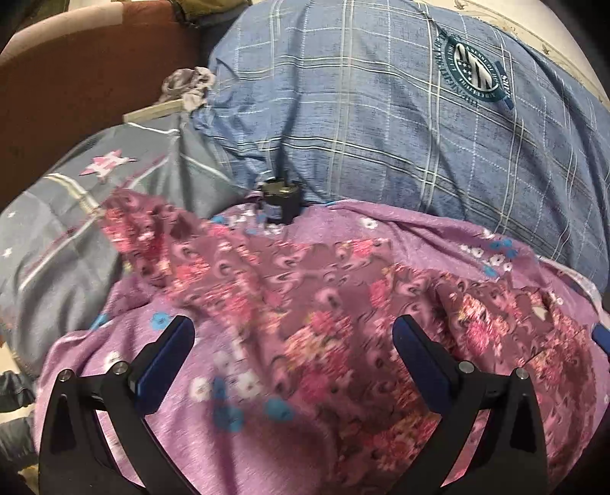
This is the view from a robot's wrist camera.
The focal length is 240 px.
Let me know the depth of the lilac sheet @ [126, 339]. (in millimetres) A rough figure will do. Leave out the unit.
163

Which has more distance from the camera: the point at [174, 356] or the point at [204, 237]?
point at [204, 237]

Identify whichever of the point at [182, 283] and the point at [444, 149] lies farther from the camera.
point at [444, 149]

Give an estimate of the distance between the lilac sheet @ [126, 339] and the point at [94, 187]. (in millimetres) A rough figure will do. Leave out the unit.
213

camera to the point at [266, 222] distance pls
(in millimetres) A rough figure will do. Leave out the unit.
338

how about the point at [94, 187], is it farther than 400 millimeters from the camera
No

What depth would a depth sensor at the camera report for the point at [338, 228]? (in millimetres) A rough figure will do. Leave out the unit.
308

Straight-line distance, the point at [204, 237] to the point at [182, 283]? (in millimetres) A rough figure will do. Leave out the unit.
53

